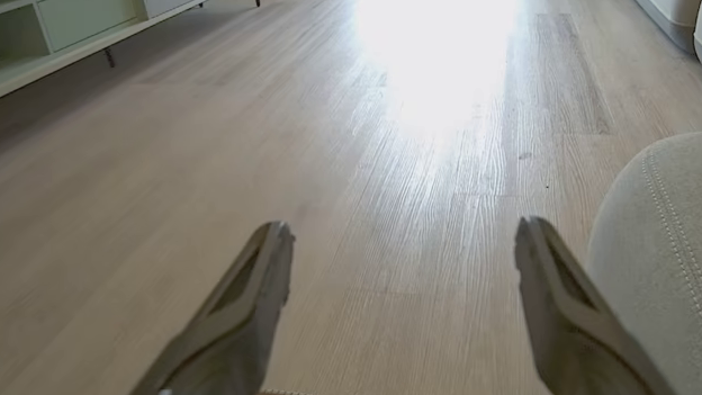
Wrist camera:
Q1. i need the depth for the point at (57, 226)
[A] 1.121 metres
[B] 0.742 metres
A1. A

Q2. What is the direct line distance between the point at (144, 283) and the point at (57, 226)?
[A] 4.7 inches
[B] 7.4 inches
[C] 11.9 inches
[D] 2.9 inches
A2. C

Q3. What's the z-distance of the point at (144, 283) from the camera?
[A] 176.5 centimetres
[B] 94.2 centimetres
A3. B

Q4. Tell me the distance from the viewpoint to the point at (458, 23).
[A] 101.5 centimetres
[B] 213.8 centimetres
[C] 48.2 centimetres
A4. B

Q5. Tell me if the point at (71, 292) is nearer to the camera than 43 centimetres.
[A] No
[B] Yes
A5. A

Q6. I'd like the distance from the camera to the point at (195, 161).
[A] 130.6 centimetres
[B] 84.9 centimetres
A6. A

